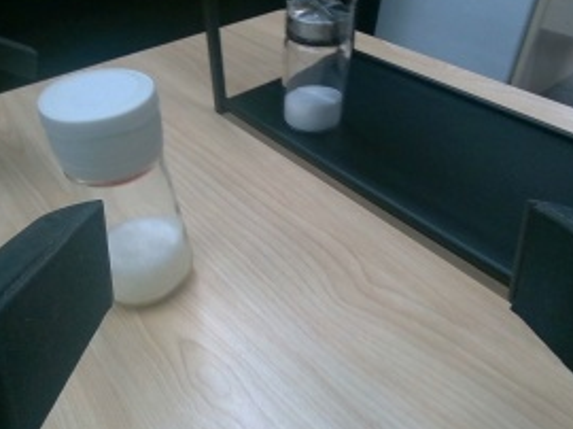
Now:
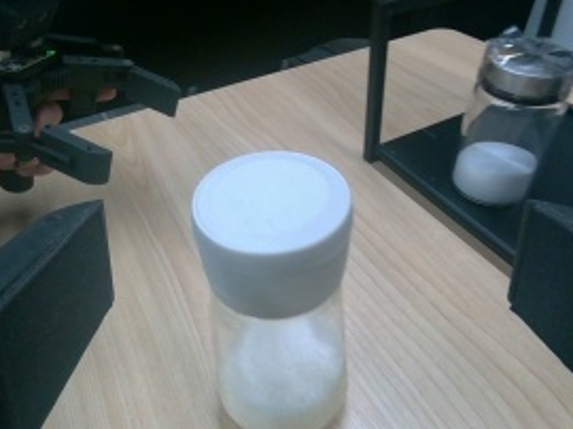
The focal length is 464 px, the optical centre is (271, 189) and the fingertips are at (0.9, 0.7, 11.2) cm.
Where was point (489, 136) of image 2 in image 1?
[305, 80]
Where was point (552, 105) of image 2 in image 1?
[338, 46]
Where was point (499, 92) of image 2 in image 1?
[299, 38]
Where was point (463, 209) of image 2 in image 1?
[292, 138]
